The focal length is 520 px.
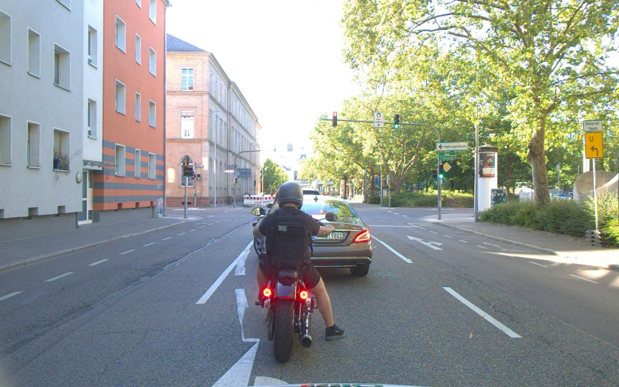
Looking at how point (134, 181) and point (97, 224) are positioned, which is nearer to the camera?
point (97, 224)

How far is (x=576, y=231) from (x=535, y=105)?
5.98m

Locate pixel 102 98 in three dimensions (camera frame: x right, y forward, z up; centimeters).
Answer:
(-887, 2172, 367)

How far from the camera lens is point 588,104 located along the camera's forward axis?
75.8 feet

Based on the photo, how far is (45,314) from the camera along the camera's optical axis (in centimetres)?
685

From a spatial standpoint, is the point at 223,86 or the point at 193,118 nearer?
the point at 193,118

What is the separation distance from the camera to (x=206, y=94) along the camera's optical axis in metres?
48.1

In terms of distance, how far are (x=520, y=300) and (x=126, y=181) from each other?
20.8 meters

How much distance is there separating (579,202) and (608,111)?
17.2ft

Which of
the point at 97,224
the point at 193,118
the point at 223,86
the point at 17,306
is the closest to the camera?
the point at 17,306

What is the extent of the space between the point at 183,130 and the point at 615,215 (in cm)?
4009

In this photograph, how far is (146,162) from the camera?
90.9 ft

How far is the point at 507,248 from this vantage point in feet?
49.5

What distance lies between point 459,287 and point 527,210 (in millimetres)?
13823

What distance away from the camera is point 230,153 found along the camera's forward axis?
199ft

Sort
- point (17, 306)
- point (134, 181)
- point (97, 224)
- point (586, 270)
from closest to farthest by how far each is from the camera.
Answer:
point (17, 306) → point (586, 270) → point (97, 224) → point (134, 181)

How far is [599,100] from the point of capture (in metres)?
21.1

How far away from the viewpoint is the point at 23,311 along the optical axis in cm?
692

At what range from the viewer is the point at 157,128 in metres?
29.6

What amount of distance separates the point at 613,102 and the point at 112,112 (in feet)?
72.7

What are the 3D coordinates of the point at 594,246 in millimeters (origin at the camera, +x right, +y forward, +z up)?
(7912, 14691, -1516)

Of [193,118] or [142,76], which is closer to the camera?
[142,76]

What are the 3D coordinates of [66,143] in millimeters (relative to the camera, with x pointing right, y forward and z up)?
(-8905, 18682, 1612)
